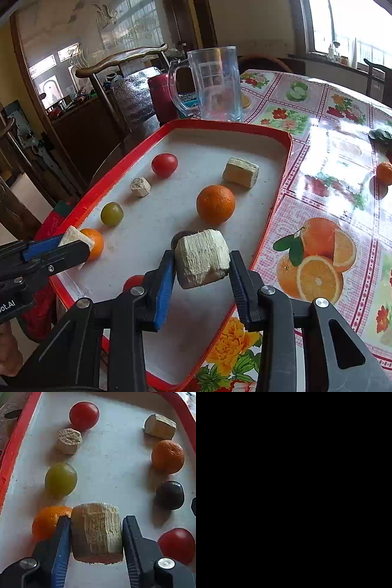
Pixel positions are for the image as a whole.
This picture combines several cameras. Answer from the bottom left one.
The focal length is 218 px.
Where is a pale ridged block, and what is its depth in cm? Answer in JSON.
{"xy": [96, 533], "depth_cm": 10.6}
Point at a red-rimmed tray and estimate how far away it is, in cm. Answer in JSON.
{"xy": [11, 460], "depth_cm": 16.4}
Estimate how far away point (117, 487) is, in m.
0.199
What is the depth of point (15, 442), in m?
0.175
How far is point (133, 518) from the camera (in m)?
0.115
